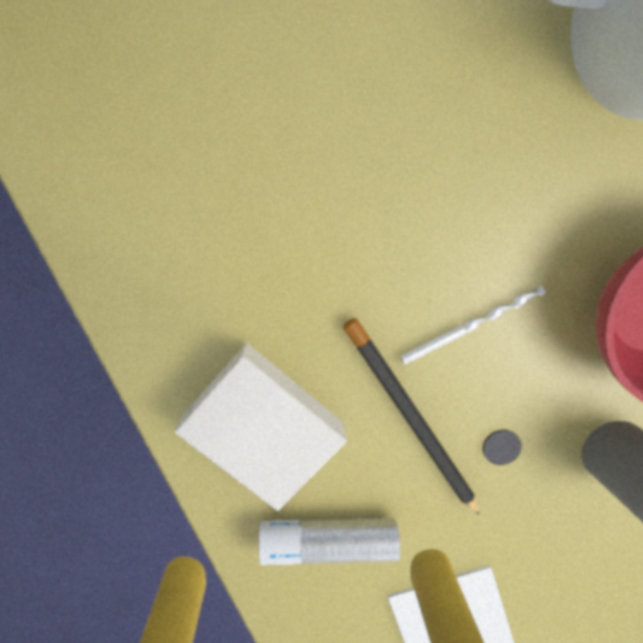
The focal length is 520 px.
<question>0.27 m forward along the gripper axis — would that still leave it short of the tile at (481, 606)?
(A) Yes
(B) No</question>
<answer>B</answer>
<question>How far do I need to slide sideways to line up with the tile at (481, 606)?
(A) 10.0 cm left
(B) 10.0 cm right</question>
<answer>B</answer>
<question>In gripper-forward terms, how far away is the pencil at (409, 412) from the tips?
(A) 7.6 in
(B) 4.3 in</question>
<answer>B</answer>
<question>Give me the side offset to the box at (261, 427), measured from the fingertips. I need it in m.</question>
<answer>0.019 m left.</answer>
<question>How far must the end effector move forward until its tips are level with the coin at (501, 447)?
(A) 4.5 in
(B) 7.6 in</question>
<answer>A</answer>
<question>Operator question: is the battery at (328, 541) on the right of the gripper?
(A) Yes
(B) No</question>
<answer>A</answer>
